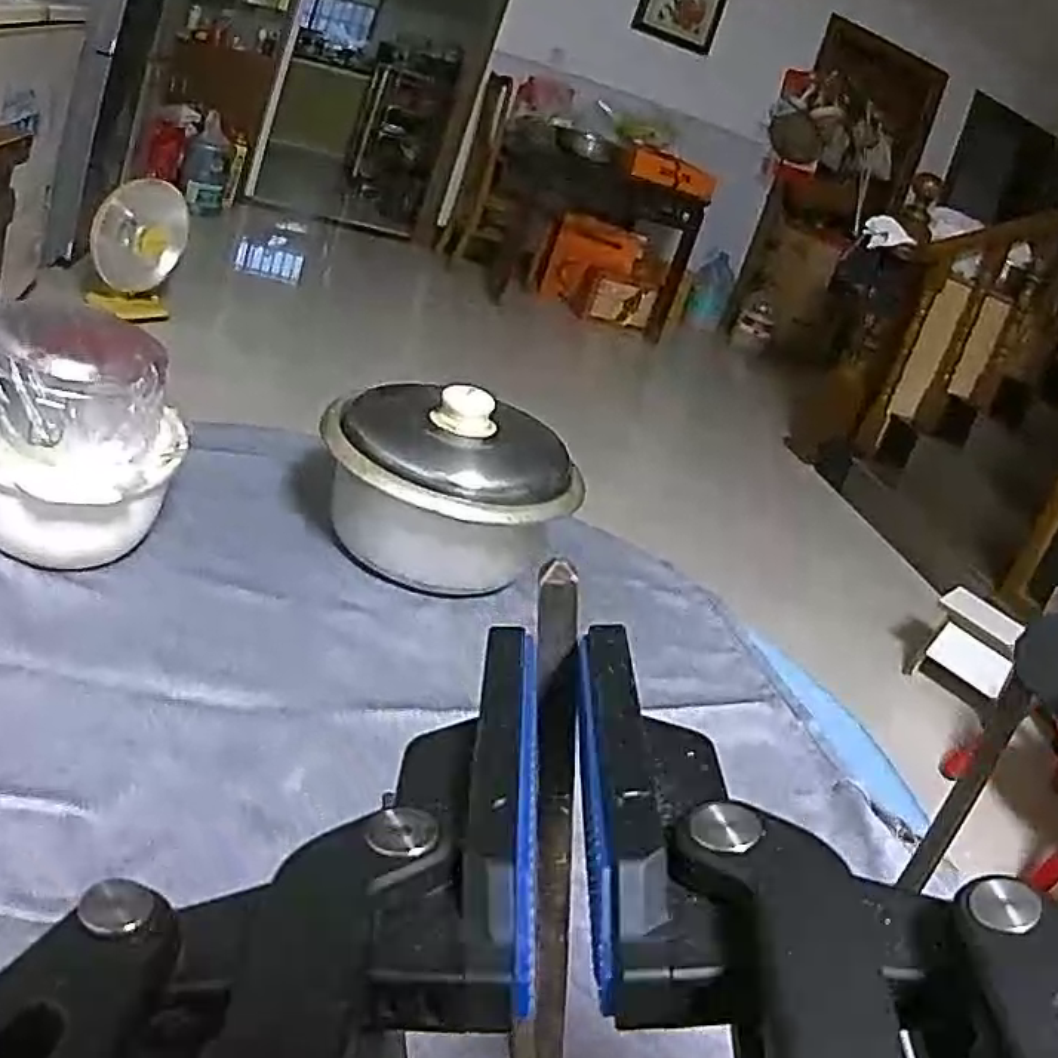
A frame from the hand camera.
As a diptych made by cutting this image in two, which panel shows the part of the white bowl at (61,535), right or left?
left
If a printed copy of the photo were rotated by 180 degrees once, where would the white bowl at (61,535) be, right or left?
right
